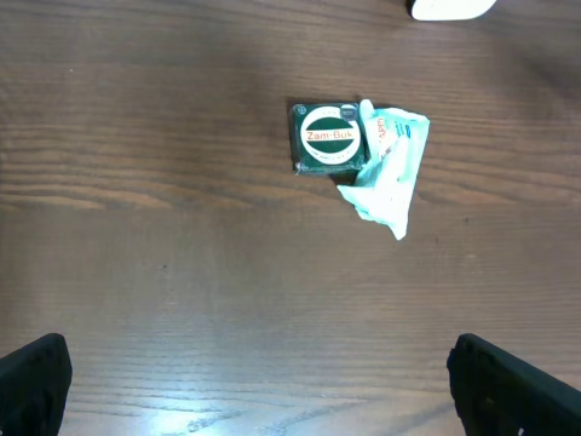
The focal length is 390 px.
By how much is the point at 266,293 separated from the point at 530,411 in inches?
11.64

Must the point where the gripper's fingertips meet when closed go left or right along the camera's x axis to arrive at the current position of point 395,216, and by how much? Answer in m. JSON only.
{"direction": "right", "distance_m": 0.103}

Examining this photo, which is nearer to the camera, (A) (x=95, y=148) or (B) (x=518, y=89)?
(A) (x=95, y=148)

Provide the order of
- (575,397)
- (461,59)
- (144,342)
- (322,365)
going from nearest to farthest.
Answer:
(575,397) → (144,342) → (322,365) → (461,59)

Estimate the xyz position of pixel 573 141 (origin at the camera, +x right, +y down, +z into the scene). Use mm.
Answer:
(300, -82, 443)

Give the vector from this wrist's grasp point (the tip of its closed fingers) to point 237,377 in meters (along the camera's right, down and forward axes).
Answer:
(-0.037, 0.106, 0.248)

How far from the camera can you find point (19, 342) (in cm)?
31.4

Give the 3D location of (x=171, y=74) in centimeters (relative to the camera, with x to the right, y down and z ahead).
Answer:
(-11.7, -14.1, 37.6)

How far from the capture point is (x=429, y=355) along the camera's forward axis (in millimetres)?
377

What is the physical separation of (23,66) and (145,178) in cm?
16.2

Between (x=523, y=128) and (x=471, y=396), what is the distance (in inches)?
16.65

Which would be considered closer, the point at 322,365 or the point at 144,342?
the point at 144,342

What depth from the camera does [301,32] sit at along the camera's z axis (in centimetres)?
40.8

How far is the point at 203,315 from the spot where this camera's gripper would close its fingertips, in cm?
26.5

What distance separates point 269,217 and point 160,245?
103 mm

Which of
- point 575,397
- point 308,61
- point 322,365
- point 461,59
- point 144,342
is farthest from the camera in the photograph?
point 461,59

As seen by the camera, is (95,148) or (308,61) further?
(308,61)

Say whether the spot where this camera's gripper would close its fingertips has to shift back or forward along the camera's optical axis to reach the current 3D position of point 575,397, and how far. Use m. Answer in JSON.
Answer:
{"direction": "back", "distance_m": 0.027}

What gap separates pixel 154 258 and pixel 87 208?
7.6cm

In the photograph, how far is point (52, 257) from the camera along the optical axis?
32.9 centimetres

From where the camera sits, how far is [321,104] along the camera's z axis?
372mm

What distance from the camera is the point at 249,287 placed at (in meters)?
0.357

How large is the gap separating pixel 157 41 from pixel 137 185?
0.485 feet

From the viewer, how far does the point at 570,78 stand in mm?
457

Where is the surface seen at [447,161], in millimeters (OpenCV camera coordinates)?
(158, -57, 412)

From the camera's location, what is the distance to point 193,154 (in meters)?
0.366

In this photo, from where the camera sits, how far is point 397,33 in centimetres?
42.8
